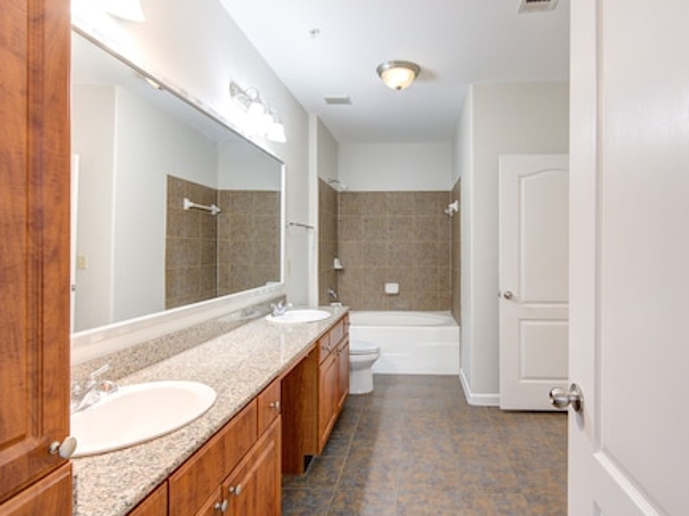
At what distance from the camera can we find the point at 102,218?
147 cm

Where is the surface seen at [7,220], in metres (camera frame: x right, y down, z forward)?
(-0.42, -0.05, 0.57)

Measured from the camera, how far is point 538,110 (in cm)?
298

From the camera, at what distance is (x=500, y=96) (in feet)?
9.88

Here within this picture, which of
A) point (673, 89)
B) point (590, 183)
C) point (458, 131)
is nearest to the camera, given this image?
point (673, 89)

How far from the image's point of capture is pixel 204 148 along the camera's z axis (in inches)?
83.6

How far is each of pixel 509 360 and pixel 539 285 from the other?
611mm

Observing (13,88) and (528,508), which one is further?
(528,508)

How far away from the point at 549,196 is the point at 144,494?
2900 mm

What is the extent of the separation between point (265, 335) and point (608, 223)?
1.78 meters

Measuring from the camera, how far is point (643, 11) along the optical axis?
61 centimetres

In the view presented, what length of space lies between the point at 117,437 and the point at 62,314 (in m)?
0.79

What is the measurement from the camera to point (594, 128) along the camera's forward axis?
2.55 feet

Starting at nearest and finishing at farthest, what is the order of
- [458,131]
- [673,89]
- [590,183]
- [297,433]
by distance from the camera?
[673,89] → [590,183] → [297,433] → [458,131]

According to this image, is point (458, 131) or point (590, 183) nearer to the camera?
point (590, 183)

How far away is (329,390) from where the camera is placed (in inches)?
98.9

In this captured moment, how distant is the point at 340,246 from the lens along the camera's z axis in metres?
5.03

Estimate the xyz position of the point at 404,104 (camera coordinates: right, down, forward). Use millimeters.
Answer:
(545, -1346, 3491)

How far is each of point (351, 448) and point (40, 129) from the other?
95.3 inches

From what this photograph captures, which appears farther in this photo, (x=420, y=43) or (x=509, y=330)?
(x=509, y=330)

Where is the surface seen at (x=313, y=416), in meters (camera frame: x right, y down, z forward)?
(-0.15, 0.86, 2.31)

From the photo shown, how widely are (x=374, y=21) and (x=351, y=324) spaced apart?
9.84 feet

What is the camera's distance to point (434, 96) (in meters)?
3.29
